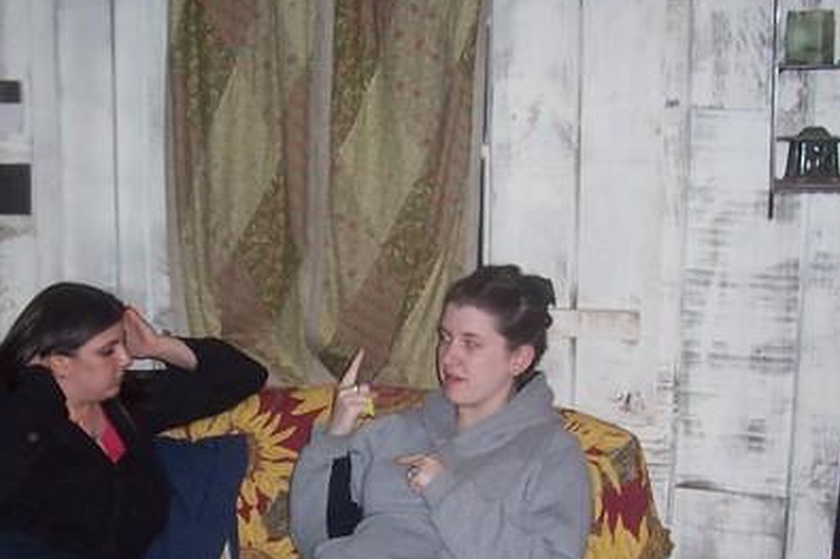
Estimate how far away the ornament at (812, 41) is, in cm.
333.0
